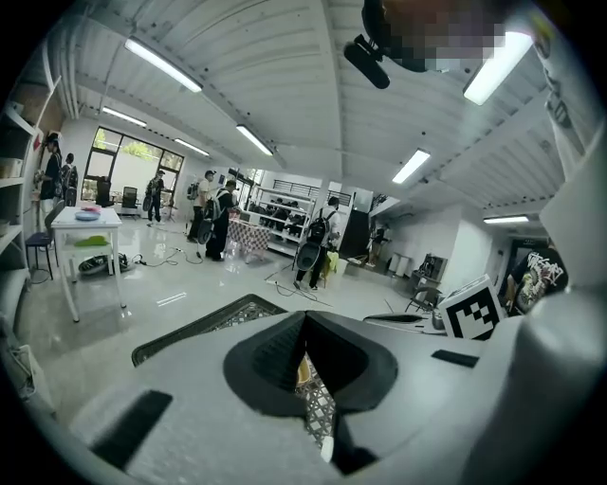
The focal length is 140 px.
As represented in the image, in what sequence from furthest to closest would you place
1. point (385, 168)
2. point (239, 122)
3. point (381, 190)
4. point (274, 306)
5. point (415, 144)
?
1. point (381, 190)
2. point (385, 168)
3. point (239, 122)
4. point (415, 144)
5. point (274, 306)

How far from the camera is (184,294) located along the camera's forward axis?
4.411ft

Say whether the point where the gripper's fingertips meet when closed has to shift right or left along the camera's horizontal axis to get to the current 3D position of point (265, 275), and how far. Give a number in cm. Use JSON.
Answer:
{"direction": "left", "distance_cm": 71.9}

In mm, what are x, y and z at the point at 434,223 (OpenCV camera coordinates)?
(4073, -569, 3493)

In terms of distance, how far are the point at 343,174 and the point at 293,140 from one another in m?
1.988

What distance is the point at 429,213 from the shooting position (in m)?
3.821

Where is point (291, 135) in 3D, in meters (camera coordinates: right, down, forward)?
(-0.256, -2.343, 2.744)

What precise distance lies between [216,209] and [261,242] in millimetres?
1144

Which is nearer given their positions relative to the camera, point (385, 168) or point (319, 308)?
point (319, 308)

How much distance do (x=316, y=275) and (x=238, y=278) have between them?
49.84 inches

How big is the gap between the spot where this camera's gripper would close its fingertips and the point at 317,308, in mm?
2072

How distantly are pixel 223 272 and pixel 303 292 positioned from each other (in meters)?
1.398

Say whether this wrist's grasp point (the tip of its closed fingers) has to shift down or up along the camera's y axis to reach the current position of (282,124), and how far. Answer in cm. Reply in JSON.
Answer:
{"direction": "up", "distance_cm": 239.5}

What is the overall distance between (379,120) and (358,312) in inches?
117.87

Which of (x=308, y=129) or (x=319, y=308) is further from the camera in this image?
(x=308, y=129)

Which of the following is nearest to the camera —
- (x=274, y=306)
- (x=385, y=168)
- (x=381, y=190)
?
(x=274, y=306)

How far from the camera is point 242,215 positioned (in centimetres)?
306.4

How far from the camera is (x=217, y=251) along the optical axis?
2.462 metres

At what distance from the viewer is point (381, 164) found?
279.0cm

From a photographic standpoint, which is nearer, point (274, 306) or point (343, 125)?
point (274, 306)

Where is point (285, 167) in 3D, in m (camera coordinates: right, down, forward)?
(-0.594, -2.563, 4.583)

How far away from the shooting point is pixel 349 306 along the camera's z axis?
2219 millimetres

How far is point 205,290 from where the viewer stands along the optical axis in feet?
5.167

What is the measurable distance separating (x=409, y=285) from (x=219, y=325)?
4769 millimetres

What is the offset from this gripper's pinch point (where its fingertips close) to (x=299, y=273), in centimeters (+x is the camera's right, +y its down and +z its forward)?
(-7.8, 50.9, 236.2)

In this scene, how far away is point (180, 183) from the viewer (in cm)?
435.9

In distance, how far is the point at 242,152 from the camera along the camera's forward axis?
4.079m
